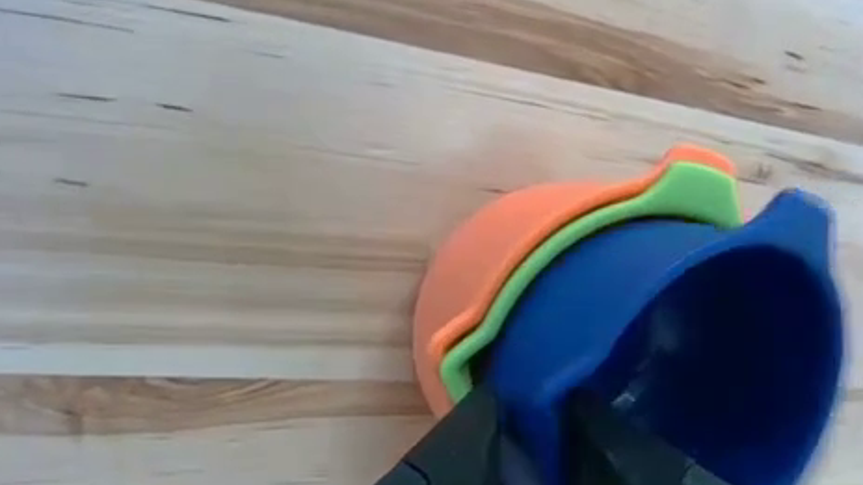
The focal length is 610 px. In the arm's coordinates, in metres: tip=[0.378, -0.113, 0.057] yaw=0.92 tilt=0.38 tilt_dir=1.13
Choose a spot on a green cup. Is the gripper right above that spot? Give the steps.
Green cup: pixel (672, 205)
Going straight down, the gripper lands at: (535, 415)
Gap right in the image: about 0.036 m
Gap up in the image: about 0.035 m
Image right, in the arm's axes = (cos(yaw), sin(yaw)) = (cos(0.92), sin(0.92)) = (0.606, 0.796)
Image up, in the arm's axes = (-sin(yaw), cos(yaw)) = (-0.796, 0.606)
Move = gap right * image right + gap up * image up = 0.036 * (0.606, 0.796) + 0.035 * (-0.796, 0.606) = (-0.006, 0.050) m
Goal = tip + move = (0.378, -0.113) + (-0.006, 0.050) = (0.372, -0.063) m
Distance to move = sqrt((-0.006)^2 + 0.050^2) = 0.050 m
Lined up (within 0.02 m)? 0.050 >= 0.02, so no
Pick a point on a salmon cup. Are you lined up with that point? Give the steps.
Salmon cup: pixel (456, 277)
Going straight down, the gripper lands at: (535, 415)
Gap right in the image: about 0.001 m
Gap up in the image: about 0.017 m
Image right, in the arm's axes = (cos(yaw), sin(yaw)) = (cos(0.92), sin(0.92)) = (0.606, 0.796)
Image up, in the arm's axes = (-sin(yaw), cos(yaw)) = (-0.796, 0.606)
Move = gap right * image right + gap up * image up = 0.001 * (0.606, 0.796) + 0.017 * (-0.796, 0.606) = (-0.013, 0.011) m
Goal = tip + move = (0.378, -0.113) + (-0.013, 0.011) = (0.365, -0.102) m
Distance to move = sqrt((-0.013)^2 + 0.011^2) = 0.017 m
Lined up (within 0.02 m)? 0.017 < 0.02, so yes
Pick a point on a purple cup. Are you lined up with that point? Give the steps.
Purple cup: pixel (698, 372)
Going straight down, the gripper lands at: (535, 415)
Gap right in the image: about 0.063 m
Gap up in the image: about -0.011 m, after correcting for the viewing angle (in raw pixels, the point is above the landing spot)
Image right, in the arm's axes = (cos(yaw), sin(yaw)) = (cos(0.92), sin(0.92)) = (0.606, 0.796)
Image up, in the arm's axes = (-sin(yaw), cos(yaw)) = (-0.796, 0.606)
Move = gap right * image right + gap up * image up = 0.063 * (0.606, 0.796) + (-0.011) * (-0.796, 0.606) = (0.047, 0.043) m
Goal = tip + move = (0.378, -0.113) + (0.047, 0.043) = (0.425, -0.070) m
Distance to move = sqrt(0.047^2 + 0.043^2) = 0.064 m
Lined up (within 0.02 m)? 0.064 >= 0.02, so no
